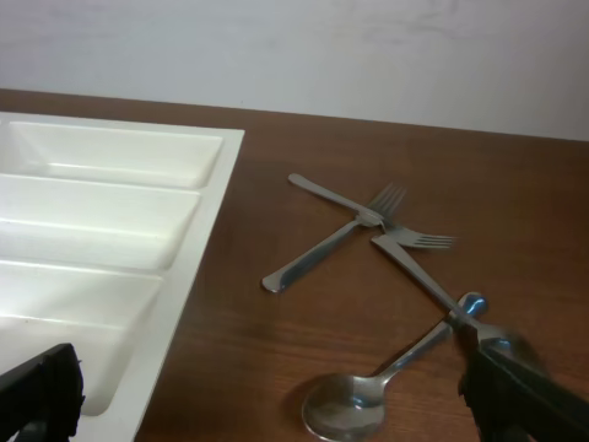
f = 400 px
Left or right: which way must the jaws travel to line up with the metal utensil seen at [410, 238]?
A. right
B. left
A
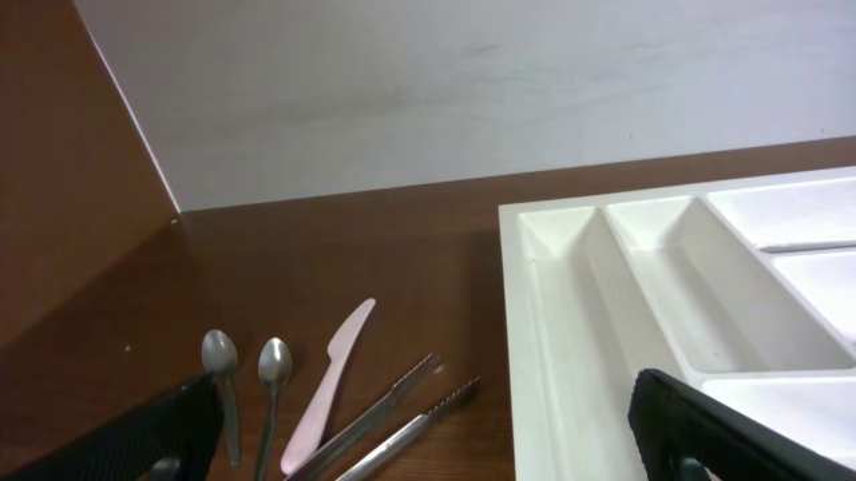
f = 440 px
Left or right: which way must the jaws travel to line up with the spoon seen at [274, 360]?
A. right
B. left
B
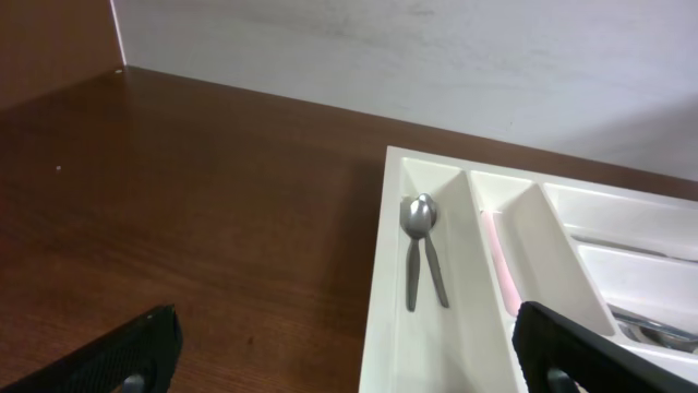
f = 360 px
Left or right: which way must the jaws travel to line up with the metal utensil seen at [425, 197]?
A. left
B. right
B
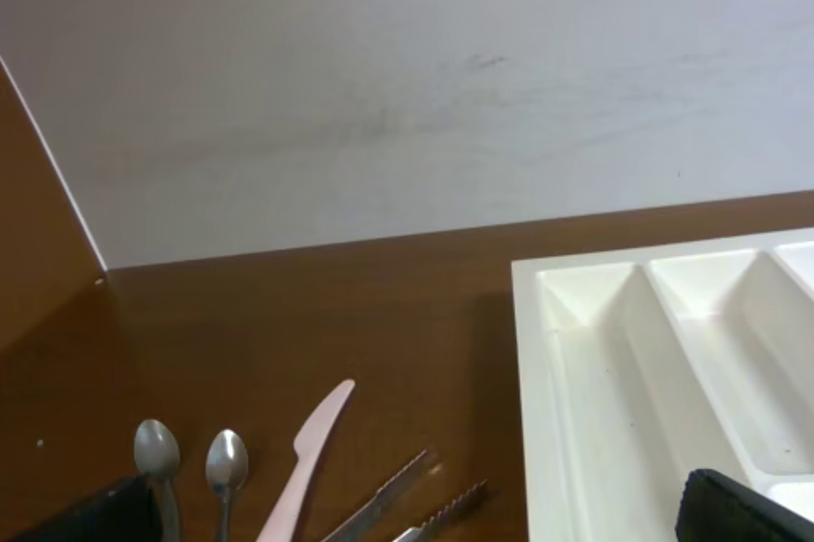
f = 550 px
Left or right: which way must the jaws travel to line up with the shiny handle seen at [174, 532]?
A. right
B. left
B
